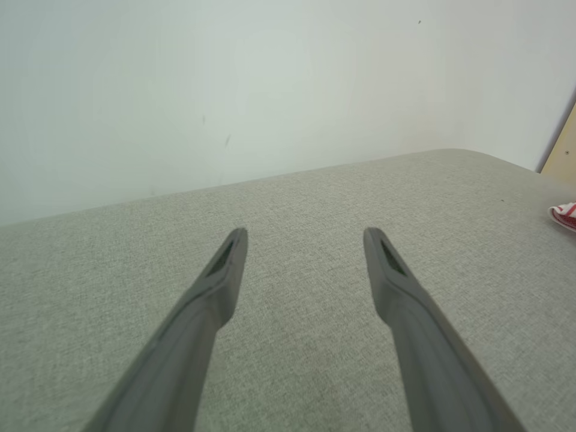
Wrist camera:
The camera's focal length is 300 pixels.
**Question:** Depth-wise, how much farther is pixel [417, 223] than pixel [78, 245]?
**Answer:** Estimated 6.1 cm.

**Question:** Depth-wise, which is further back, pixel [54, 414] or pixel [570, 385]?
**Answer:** I'd go with pixel [570, 385].

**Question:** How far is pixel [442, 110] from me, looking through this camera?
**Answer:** Roughly 60.5 cm from the viewpoint.

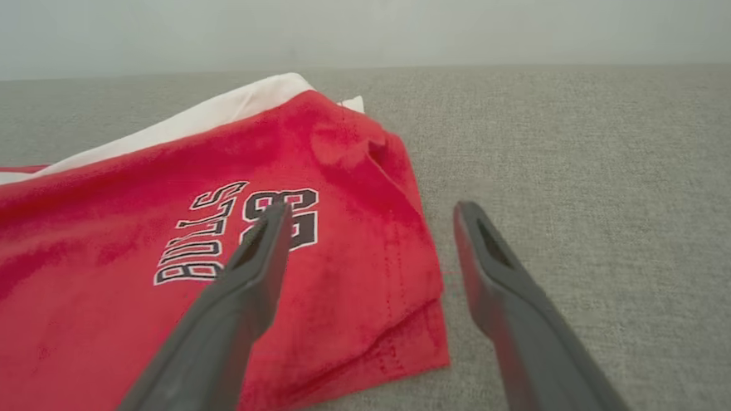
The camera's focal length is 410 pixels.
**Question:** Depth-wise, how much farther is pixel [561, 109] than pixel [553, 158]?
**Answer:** Estimated 2.6 cm.

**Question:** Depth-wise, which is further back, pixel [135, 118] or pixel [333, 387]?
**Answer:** I'd go with pixel [135, 118].

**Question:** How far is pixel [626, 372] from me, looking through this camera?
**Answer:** Roughly 11.5 cm from the viewpoint.

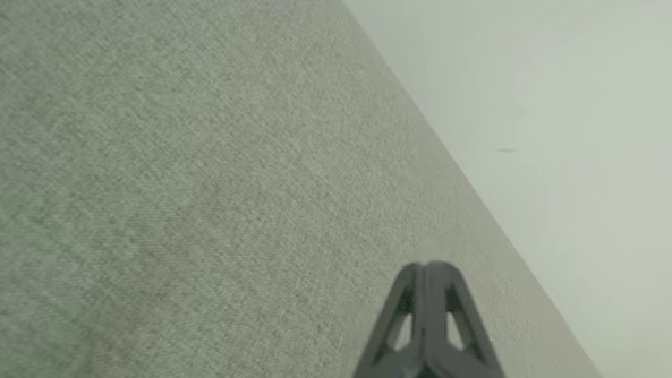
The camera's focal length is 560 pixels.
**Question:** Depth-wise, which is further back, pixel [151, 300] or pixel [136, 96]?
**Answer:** I'd go with pixel [136, 96].

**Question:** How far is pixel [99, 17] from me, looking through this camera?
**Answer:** Roughly 18.8 cm from the viewpoint.

